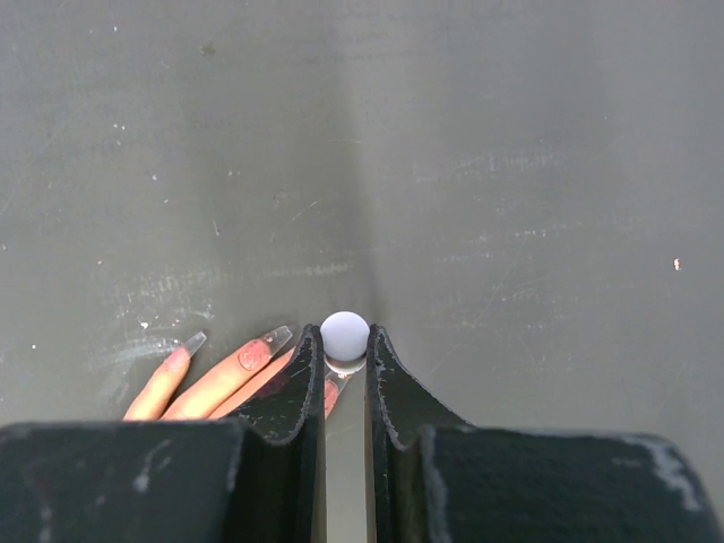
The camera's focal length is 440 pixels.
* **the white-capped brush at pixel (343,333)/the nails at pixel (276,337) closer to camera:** white-capped brush
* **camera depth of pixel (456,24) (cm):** 16.3
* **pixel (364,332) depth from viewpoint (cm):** 13.1
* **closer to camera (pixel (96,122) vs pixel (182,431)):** pixel (182,431)
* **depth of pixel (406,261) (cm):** 17.6
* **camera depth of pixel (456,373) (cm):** 18.0
